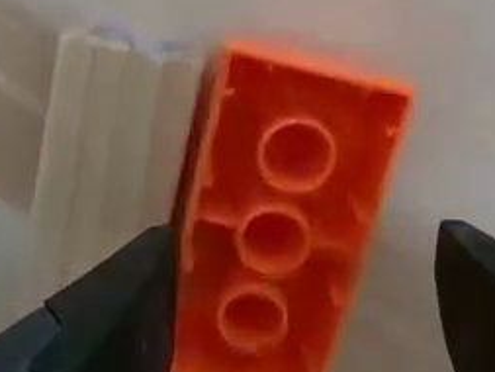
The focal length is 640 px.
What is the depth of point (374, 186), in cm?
12.0
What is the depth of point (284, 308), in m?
0.13
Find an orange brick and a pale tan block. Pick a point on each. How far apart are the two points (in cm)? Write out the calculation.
Orange brick: pixel (282, 251), depth ≈ 12.5 cm
Pale tan block: pixel (104, 153), depth ≈ 12.6 cm
Difference across the image ≈ 4.0 cm
Depth difference = 12.6 − 12.5 = 0.1 cm
Distance = √(difference across the image² + depth difference²) = √(4.0² + 0.1²) = 4.0 cm
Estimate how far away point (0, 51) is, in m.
0.13
